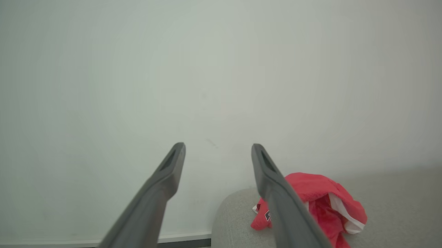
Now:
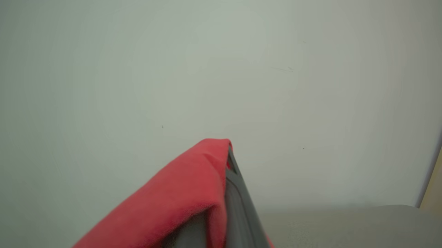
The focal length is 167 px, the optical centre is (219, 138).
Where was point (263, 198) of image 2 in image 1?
[311, 161]
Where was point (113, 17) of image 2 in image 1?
out of view
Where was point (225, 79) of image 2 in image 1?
[260, 25]
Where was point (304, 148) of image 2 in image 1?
[355, 99]
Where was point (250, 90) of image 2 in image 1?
[290, 35]
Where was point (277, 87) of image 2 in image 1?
[320, 28]
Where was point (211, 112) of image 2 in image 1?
[247, 68]
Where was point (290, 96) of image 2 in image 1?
[336, 37]
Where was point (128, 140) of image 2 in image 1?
[162, 111]
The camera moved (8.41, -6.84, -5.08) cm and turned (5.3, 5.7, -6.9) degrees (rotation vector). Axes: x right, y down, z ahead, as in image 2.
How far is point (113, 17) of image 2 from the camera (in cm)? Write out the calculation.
In image 1: out of view, so can't triangulate
Depth ≈ 48.4 cm
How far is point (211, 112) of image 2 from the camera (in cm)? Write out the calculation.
In image 1: (247, 68)
Lens distortion: small
Corrected for the turn = (247, 68) rotated by (-5.3, -5.7, 6.9) degrees = (236, 89)
Parallax in x = 236 − 211 = 25 px
Pixels from centre = 236 − 219 = 17 px
Depth = (focal length × move right − pixels from centre × move ahead) ÷ parallax = (167 × 8.41 − 17 × (-5.08)) ÷ 25 = (1404.47 − (-86.36)) ÷ 25 = 1490.83 ÷ 25 = 59.6 cm
